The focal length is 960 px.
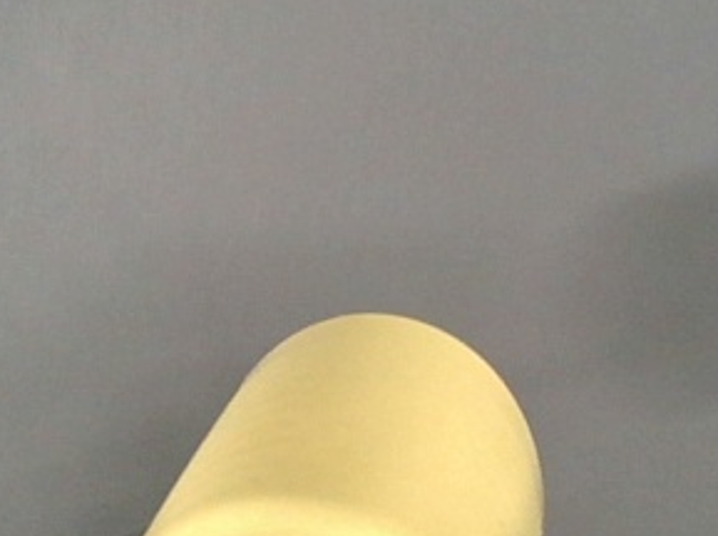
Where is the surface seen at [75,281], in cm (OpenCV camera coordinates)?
(-10.7, 0.5, 36.6)

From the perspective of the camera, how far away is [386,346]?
18.1 centimetres

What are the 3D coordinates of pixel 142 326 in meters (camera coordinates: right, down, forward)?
(-0.082, 0.022, 0.369)

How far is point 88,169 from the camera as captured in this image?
352mm

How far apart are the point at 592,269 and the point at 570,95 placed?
0.06 meters

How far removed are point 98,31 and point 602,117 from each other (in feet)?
0.58

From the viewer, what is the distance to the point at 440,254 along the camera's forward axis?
1.132 ft

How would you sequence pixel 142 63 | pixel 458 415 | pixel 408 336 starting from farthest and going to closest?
pixel 142 63 > pixel 408 336 > pixel 458 415

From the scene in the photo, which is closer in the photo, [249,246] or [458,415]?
[458,415]

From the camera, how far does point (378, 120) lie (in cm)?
33.3

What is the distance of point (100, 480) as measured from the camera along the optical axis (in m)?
0.39

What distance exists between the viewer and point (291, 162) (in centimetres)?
34.2

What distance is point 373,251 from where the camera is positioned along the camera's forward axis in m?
0.35

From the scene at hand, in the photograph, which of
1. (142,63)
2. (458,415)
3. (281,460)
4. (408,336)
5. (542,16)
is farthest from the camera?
(142,63)

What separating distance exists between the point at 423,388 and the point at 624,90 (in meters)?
0.19

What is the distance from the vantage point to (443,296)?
35.0 centimetres

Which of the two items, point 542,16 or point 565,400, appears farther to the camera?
point 565,400

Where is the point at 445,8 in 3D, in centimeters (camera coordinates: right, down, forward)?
(2.9, -8.6, 31.9)

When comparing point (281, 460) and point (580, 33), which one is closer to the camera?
point (281, 460)

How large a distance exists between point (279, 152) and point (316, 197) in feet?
0.07

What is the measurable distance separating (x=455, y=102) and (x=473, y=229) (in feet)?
0.15

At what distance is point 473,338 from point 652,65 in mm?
114

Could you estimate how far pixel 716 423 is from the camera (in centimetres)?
35.1
